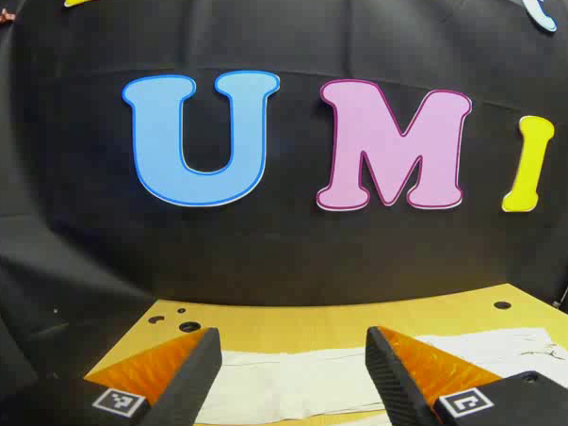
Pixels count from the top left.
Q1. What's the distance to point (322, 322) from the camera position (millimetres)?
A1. 708 mm

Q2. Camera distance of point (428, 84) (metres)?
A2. 0.557 m

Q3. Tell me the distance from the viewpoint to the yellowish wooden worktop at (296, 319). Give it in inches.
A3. 28.8 in

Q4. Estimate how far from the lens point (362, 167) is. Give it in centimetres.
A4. 61.4 cm

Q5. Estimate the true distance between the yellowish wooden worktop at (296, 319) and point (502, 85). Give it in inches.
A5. 34.1 in

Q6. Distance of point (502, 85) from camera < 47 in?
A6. Yep

